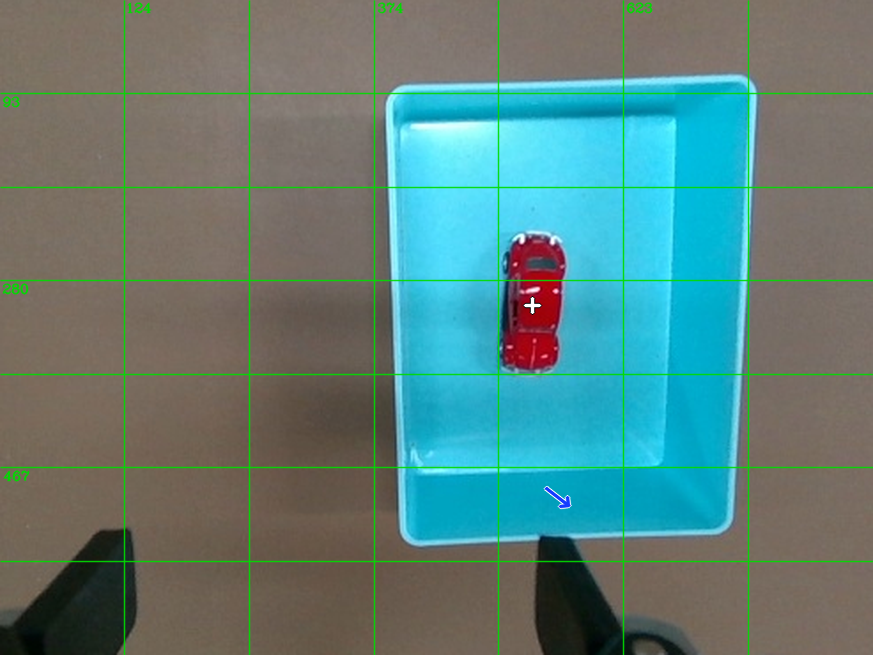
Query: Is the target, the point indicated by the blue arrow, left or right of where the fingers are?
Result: Right
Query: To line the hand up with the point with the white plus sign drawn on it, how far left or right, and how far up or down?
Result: Right by 4.9 inches, up by 0.7 inches
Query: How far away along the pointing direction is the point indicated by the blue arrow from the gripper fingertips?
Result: 13.7 inches
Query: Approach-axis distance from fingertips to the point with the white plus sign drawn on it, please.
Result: 14.1 inches
